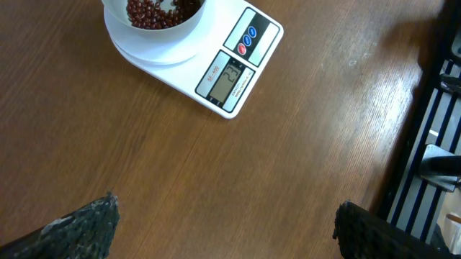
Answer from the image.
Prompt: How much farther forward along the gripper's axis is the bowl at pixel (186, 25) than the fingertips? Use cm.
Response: About 20.6 centimetres.

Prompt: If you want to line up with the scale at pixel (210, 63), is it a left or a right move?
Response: Confirmed: left.

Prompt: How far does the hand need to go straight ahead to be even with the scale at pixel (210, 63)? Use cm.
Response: 23.9 centimetres.

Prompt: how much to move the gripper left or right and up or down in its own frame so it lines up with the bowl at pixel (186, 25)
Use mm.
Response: The gripper should go 48 millimetres to the left and 63 millimetres up.

